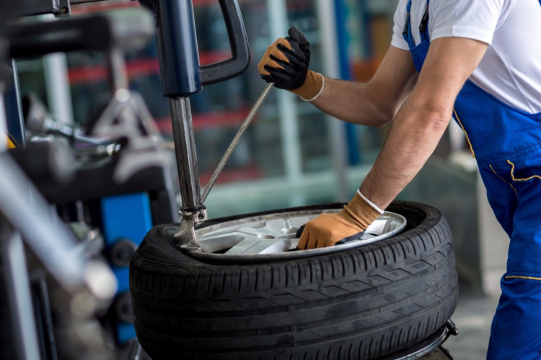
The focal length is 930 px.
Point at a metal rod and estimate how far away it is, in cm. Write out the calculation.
Location: (236, 140)
Edge pixels: (201, 201), (270, 83)
Size in the image = √((270 - 201)² + (201 - 83)²) = 137 px
Real size ≈ 26.0 cm
Distance from the camera = focal length × real size / size in the image = 930 × 26.0 / 137 = 176.5 cm
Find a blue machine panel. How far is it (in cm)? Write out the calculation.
Location: (123, 229)
Edge pixels: (122, 343), (126, 196)
Size in the image = √((126 - 122)² + (343 - 196)²) = 147 px
Real size ≈ 38.7 cm
Distance from the camera = focal length × real size / size in the image = 930 × 38.7 / 147 = 244.8 cm
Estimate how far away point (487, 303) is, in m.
3.332
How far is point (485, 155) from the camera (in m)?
1.826
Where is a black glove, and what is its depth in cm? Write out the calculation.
Location: (287, 61)
Edge pixels: (275, 86), (301, 31)
Size in the image = √((301 - 275)² + (86 - 31)²) = 61 px
Real size ≈ 12.6 cm
Distance from the camera = focal length × real size / size in the image = 930 × 12.6 / 61 = 192.1 cm
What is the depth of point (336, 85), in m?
2.105
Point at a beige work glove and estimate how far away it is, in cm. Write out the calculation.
Location: (339, 225)
Edge pixels: (297, 245), (377, 207)
Size in the image = √((377 - 297)² + (245 - 207)²) = 89 px
Real size ≈ 15.8 cm
Distance from the camera = focal length × real size / size in the image = 930 × 15.8 / 89 = 165.1 cm
